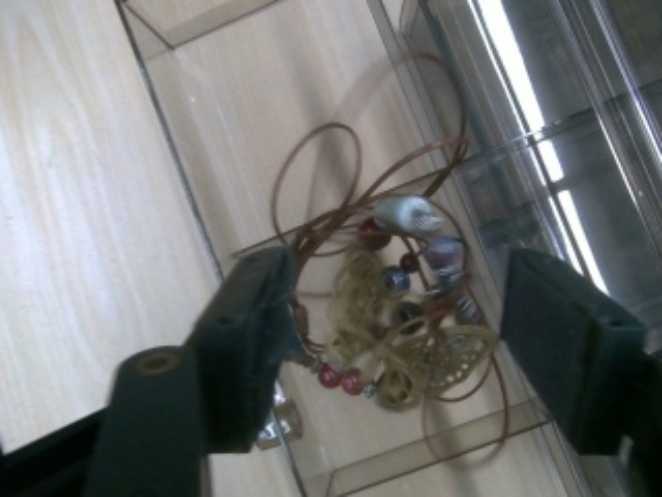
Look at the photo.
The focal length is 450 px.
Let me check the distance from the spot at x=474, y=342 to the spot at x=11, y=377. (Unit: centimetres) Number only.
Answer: 20.0
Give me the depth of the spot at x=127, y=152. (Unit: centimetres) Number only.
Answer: 20.8
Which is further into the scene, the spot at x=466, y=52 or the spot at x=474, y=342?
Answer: spot at x=466, y=52
